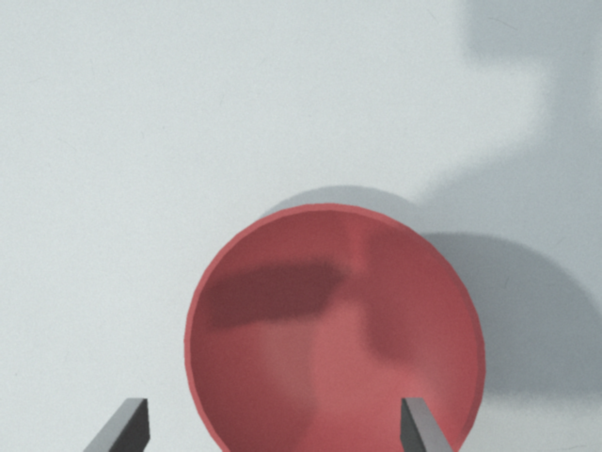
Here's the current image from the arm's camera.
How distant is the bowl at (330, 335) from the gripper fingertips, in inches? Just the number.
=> 3.0
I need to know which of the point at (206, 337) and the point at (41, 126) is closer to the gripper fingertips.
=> point at (206, 337)
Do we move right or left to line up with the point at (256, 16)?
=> left
